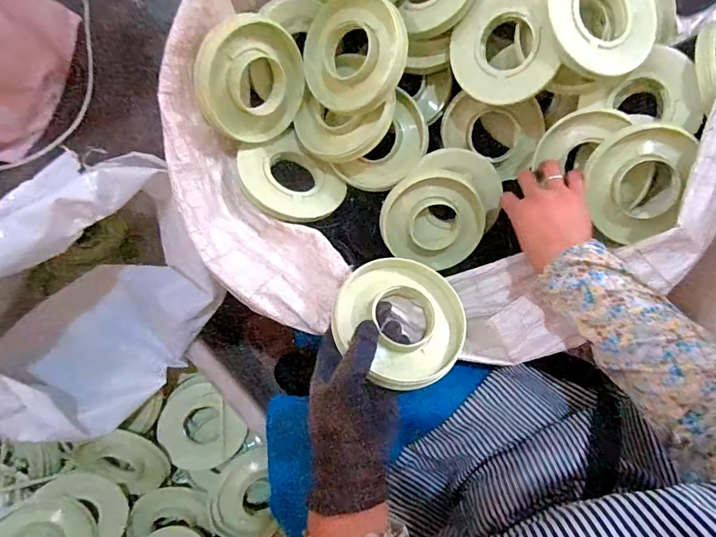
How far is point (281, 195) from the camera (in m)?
0.525
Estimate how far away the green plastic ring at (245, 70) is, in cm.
48.3
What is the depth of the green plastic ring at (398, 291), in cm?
43.1
